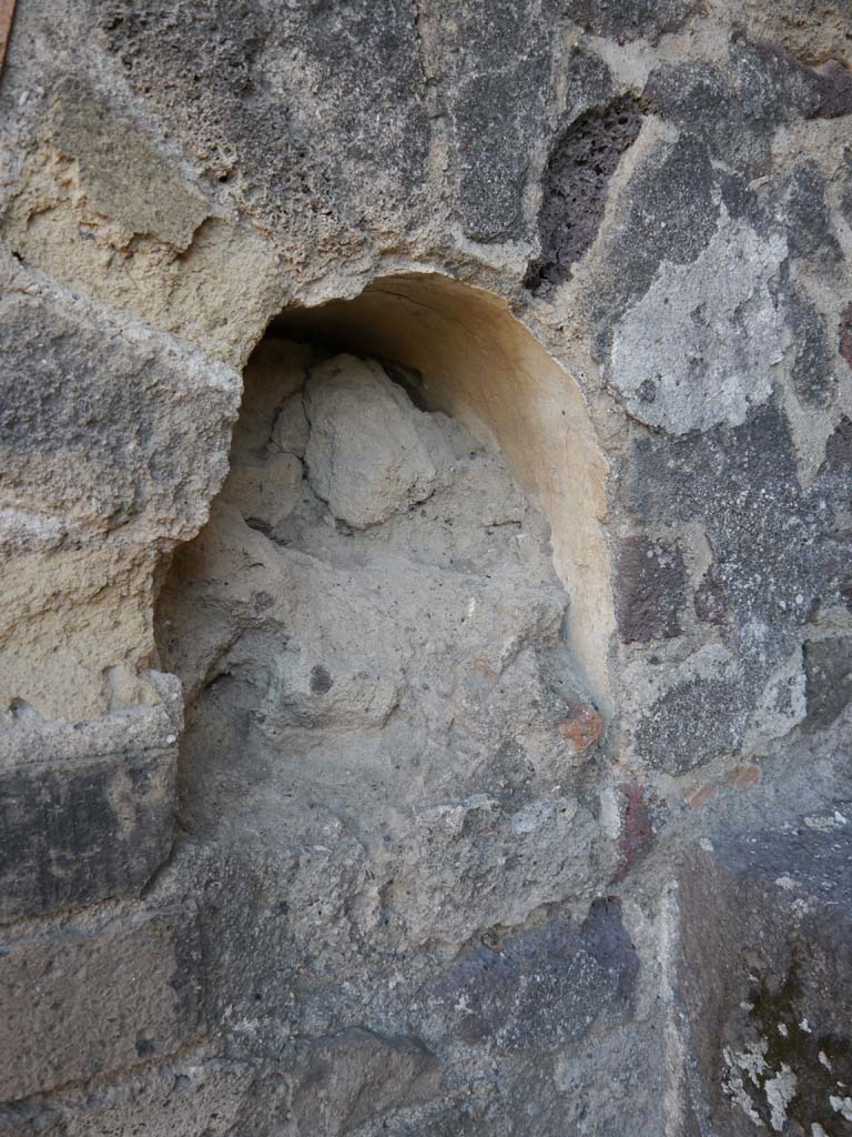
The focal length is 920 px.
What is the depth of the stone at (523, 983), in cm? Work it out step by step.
Endpoints: (443, 1019), (636, 953)
True size ≈ 20.5 cm
Size in the image = sqrt((636 - 443)^2 + (1019 - 953)^2) = 204 px
Distance from the camera = focal length * true size / size in the image = 920 * 20.5 / 204 = 92.5 cm
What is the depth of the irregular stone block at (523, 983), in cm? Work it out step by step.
Endpoints: (443, 1019), (636, 953)
True size ≈ 20.5 cm
Size in the image = sqrt((636 - 443)^2 + (1019 - 953)^2) = 204 px
Distance from the camera = focal length * true size / size in the image = 920 * 20.5 / 204 = 92.5 cm
